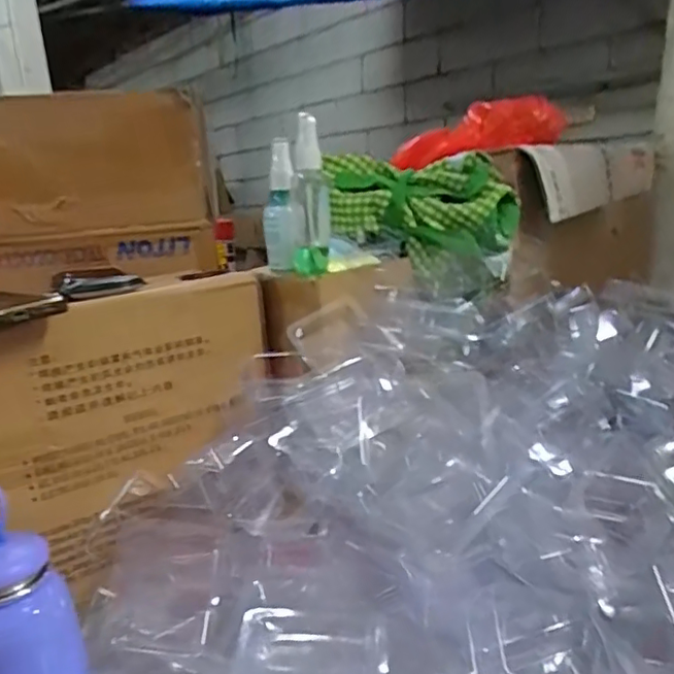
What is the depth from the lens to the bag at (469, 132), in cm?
73.8
